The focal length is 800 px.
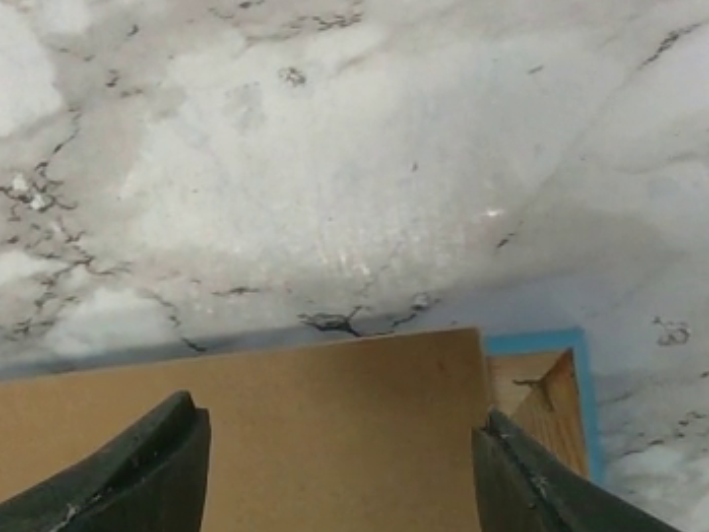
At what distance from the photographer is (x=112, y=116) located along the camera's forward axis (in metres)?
0.22

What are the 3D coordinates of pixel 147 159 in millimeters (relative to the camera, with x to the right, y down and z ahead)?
(-55, -28, 216)

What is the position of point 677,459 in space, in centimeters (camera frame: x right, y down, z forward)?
(7.3, 4.4, 17.4)

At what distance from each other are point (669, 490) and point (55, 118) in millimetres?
187

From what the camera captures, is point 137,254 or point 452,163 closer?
point 452,163

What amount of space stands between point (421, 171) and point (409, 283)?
0.088ft

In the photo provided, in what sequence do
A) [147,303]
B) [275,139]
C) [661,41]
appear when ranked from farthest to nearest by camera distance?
[147,303]
[275,139]
[661,41]

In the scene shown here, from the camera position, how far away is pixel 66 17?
22.0 cm

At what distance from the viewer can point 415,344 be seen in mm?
169

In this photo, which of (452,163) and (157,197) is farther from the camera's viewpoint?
(157,197)

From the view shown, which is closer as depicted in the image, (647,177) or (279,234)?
(647,177)

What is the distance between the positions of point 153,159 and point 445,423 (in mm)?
107

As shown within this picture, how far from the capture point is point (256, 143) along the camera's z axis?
0.668 feet

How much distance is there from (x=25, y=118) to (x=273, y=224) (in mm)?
83

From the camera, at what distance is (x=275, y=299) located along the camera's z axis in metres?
0.21

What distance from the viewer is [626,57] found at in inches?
6.67

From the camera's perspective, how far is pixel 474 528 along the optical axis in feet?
0.56

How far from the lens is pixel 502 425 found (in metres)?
0.13

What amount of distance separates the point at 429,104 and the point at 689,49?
0.06m

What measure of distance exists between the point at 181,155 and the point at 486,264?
8.5cm

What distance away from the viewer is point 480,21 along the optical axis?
0.18 meters

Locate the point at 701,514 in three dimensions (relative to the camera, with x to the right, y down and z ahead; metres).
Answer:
(0.078, 0.056, 0.173)

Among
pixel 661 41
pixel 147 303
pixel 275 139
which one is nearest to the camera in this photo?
pixel 661 41
